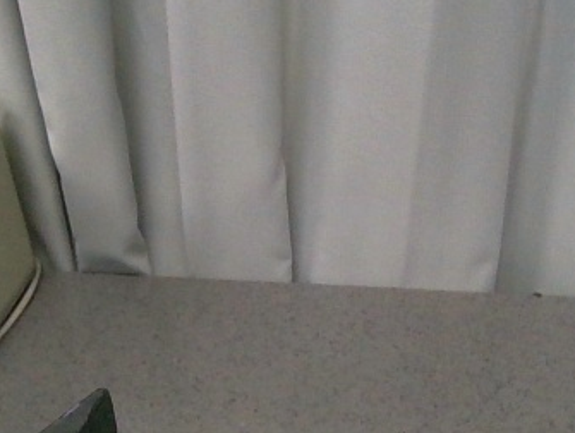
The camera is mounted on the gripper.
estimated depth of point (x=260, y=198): 0.61 m
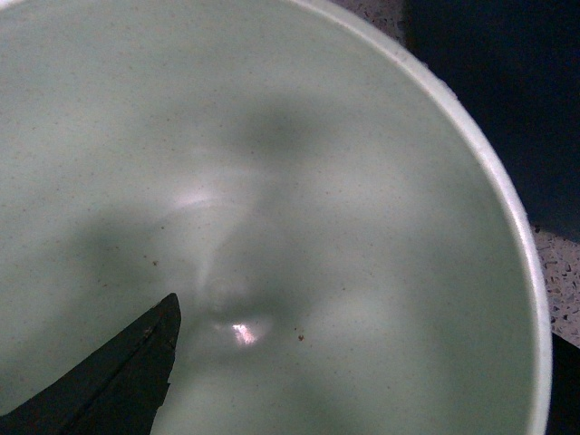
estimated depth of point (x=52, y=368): 0.11 m
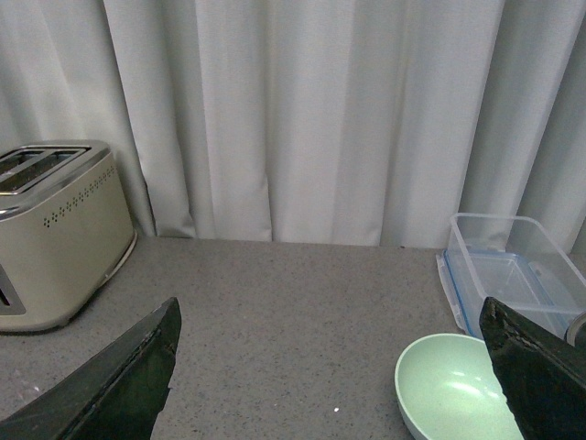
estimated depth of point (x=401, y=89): 0.53 m
